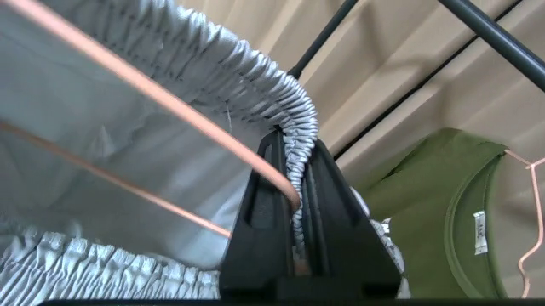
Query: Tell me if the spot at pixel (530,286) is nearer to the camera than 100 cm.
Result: yes
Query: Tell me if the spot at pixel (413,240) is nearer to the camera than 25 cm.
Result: no
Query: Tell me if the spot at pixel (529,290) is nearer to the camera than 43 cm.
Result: no
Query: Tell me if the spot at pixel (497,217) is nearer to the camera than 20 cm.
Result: no
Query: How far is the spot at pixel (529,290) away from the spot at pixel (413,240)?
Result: 40.6 cm
